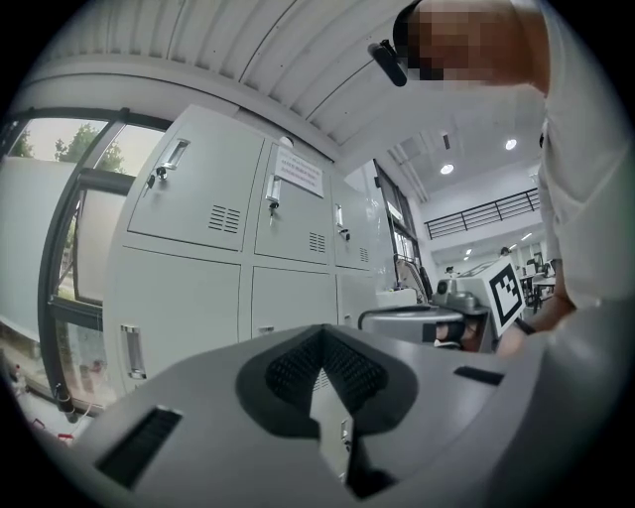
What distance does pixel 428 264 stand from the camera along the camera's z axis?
15.526ft

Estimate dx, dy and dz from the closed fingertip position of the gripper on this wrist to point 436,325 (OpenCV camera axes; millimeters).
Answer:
(106, 20, 4)

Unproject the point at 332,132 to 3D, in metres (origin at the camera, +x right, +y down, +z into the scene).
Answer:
(0.156, -1.284, 1.371)

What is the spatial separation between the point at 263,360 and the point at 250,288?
297mm

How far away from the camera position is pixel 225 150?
0.339m

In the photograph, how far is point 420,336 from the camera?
118mm

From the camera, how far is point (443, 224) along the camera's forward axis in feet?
15.812

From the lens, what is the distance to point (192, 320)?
22.7 cm

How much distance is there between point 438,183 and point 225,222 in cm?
685.7

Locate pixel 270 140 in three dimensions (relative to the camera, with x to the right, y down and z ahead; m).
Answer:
(-0.173, -0.400, 0.456)

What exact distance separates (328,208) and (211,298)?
1.605 ft

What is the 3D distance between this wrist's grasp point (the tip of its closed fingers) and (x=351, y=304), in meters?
0.475

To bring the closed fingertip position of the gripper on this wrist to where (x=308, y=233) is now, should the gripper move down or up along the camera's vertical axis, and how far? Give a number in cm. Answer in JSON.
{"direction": "up", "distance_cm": 10.9}

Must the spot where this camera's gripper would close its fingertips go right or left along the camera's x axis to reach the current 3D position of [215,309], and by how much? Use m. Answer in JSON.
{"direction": "left", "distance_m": 0.220}

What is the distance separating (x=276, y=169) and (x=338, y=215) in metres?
0.303

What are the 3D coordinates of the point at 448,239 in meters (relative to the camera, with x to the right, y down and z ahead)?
(4.947, -0.425, 4.619)

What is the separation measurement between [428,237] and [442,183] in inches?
87.65

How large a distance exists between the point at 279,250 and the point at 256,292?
0.412ft

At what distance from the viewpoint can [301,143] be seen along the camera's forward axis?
1.286 meters

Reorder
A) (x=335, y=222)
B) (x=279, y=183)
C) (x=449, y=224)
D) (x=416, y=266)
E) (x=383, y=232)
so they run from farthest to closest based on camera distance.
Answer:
1. (x=449, y=224)
2. (x=416, y=266)
3. (x=383, y=232)
4. (x=335, y=222)
5. (x=279, y=183)

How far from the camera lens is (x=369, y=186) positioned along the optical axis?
2.132m

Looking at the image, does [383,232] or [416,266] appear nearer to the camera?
[383,232]

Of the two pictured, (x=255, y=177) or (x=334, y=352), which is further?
(x=255, y=177)

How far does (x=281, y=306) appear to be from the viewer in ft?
1.198

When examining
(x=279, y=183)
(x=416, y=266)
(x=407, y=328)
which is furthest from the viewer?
(x=416, y=266)

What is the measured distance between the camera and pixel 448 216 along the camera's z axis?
4.636m

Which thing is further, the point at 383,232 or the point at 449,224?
the point at 449,224
